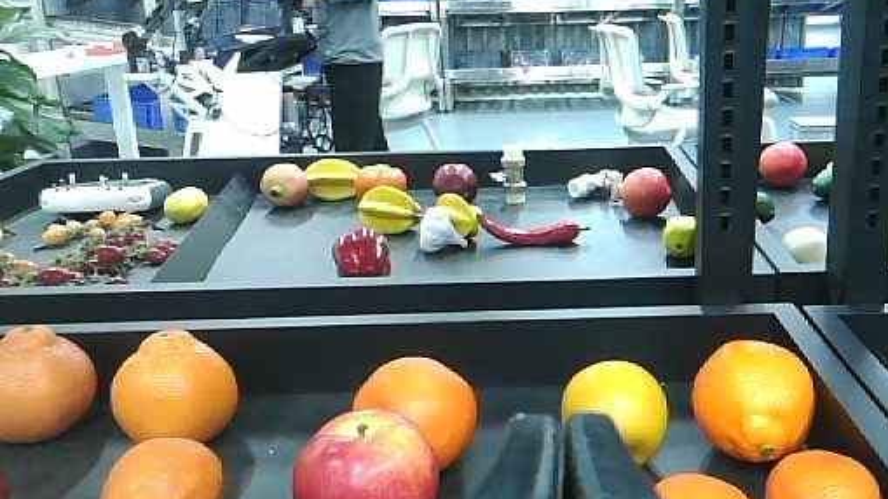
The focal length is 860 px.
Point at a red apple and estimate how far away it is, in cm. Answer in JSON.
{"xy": [363, 482], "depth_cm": 54.7}
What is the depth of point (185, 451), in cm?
59.2
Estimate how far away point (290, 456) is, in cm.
72.0
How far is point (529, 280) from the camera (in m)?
0.920
